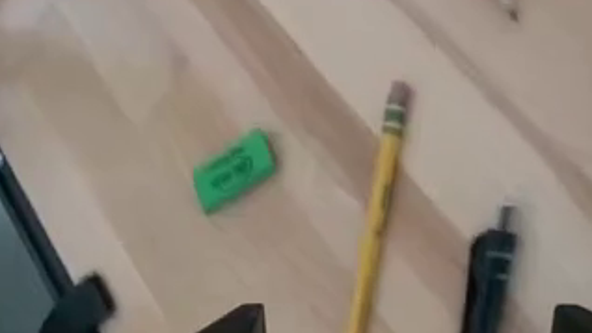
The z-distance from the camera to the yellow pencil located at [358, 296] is 23.7 centimeters.
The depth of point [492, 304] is 20.6 centimeters.
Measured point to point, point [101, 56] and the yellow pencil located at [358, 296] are 20.1 centimeters apart.
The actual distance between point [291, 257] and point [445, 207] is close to 7.3 centimeters.
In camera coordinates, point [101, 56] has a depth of 34.4 centimeters.
